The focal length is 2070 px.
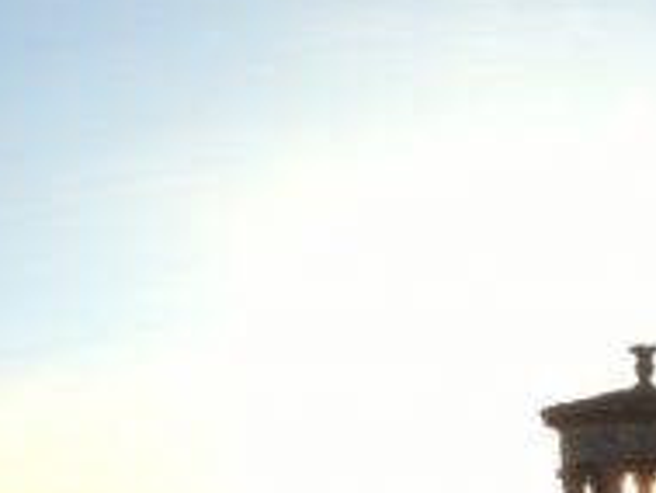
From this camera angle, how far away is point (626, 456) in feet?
74.3

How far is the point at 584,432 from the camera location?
22690 millimetres

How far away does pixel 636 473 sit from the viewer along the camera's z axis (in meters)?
23.0

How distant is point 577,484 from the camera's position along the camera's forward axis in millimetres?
23020

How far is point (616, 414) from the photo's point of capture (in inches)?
890
